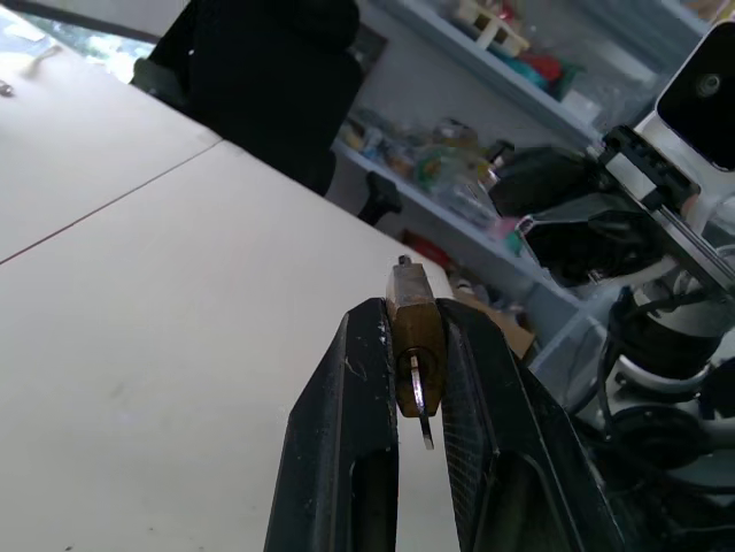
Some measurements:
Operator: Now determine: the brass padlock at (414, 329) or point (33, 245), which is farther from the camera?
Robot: Probably point (33, 245).
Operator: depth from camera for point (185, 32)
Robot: It's 96.2 centimeters away.
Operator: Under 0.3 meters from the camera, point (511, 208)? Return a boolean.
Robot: True
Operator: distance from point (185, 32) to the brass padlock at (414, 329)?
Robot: Around 110.2 centimeters, point to point.
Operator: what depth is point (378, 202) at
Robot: 101.1 centimeters, roughly.
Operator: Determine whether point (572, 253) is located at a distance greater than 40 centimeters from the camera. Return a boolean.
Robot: False
